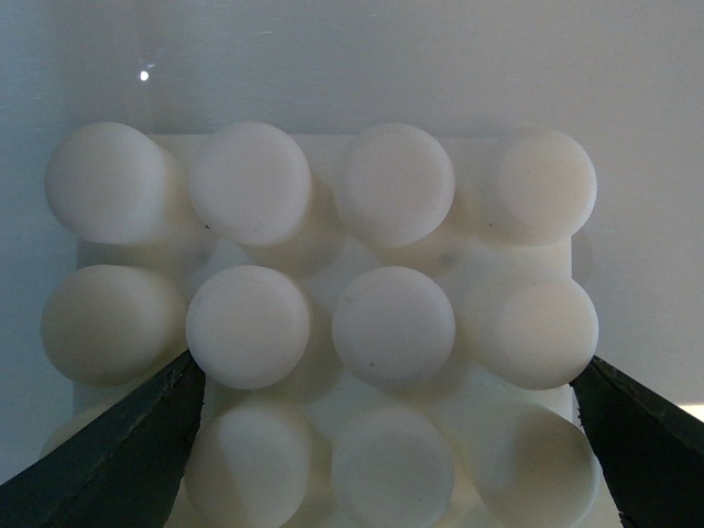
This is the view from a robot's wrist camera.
What's farther from the viewpoint: the spot at pixel (604, 89) or the spot at pixel (504, 503)?
Answer:
the spot at pixel (604, 89)
Checking: how far is the spot at pixel (627, 373) from my camera right now? Spell it out.
Answer:
eleven centimetres
Camera-to-spot at pixel (540, 187) range? Spell it out.
Answer:
nine centimetres
